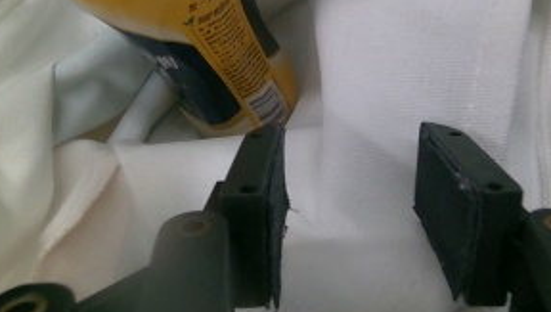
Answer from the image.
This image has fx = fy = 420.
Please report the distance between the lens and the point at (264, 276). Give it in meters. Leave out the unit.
0.077
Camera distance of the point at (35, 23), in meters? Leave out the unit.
0.215
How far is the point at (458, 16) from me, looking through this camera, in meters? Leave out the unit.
0.114
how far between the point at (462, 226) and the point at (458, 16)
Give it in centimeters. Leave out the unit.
6.9
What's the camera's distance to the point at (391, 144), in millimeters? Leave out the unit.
120
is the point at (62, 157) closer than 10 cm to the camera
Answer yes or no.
no
